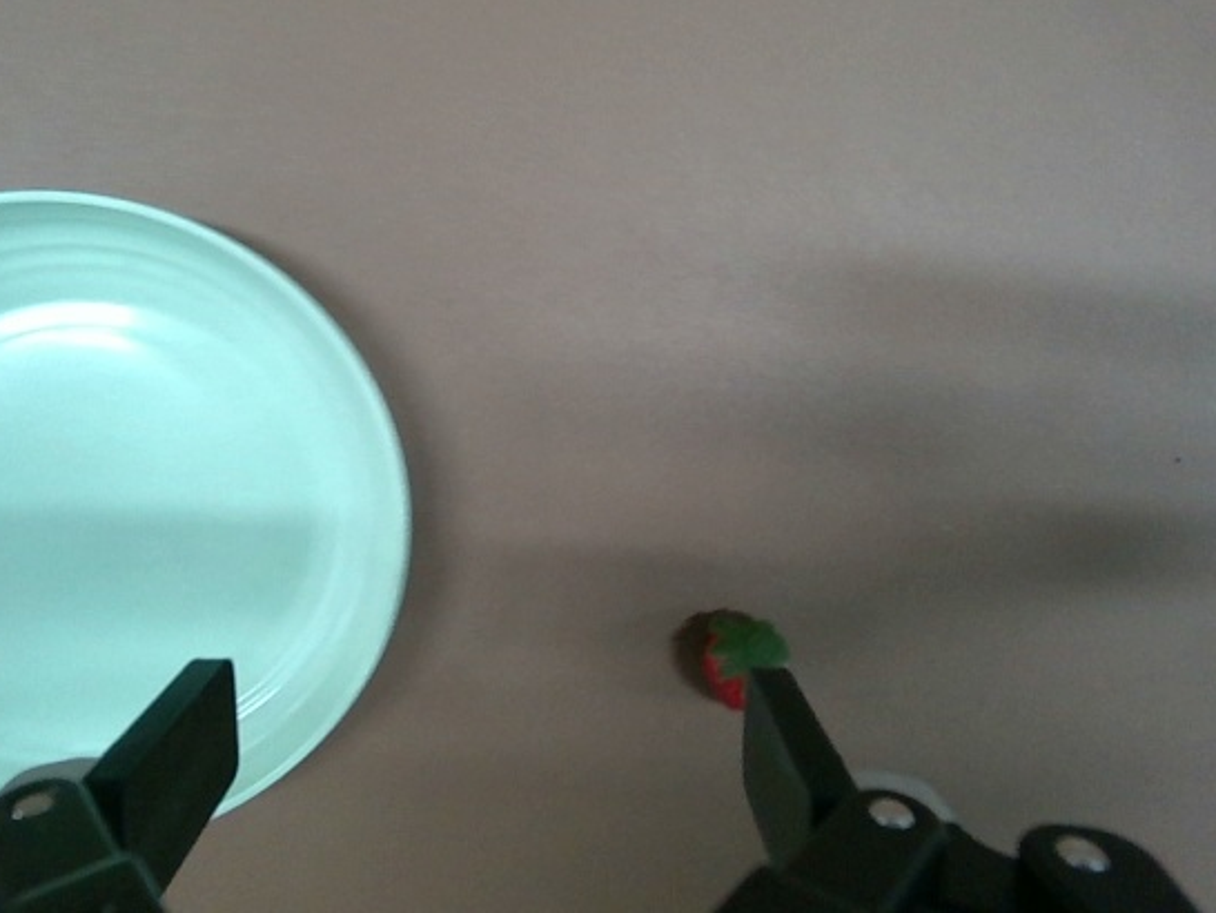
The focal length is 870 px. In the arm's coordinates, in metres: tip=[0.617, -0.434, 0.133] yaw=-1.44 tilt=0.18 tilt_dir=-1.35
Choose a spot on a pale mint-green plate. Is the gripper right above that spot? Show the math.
Pale mint-green plate: at (116, 466)
Where the gripper would land: (445, 544)
Offset right in the picture ~ -0.103 m
Offset up in the picture ~ 0.032 m
Picture right, in the arm's axes = (cos(yaw), sin(yaw)) = (cos(-1.44), sin(-1.44)) = (0.130, -0.991)
Picture up, in the arm's axes = (-sin(yaw), cos(yaw)) = (0.991, 0.130)
Move = offset right * picture right + offset up * picture up = -0.103 * (0.130, -0.991) + 0.032 * (0.991, 0.130) = (0.018, 0.106) m
Target = tip + move = (0.617, -0.434) + (0.018, 0.106) = (0.635, -0.328) m
Distance to move = sqrt(0.018**2 + 0.106**2) = 0.108 m
Lined up (within 0.02 m)? 0.108 >= 0.02, so no
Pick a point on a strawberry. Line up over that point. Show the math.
Strawberry: at (740, 644)
Where the gripper would land: (445, 544)
Offset right in the picture ~ 0.098 m
Offset up in the picture ~ -0.036 m
Picture right, in the arm's axes = (cos(yaw), sin(yaw)) = (cos(-1.44), sin(-1.44)) = (0.130, -0.991)
Picture up, in the arm's axes = (-sin(yaw), cos(yaw)) = (0.991, 0.130)
Move = offset right * picture right + offset up * picture up = 0.098 * (0.130, -0.991) + (-0.036) * (0.991, 0.130) = (-0.023, -0.102) m
Target = tip + move = (0.617, -0.434) + (-0.023, -0.102) = (0.594, -0.536) m
Distance to move = sqrt((-0.023)**2 + (-0.102)**2) = 0.105 m
Lined up before moving (within 0.02 m)? 0.105 >= 0.02, so no
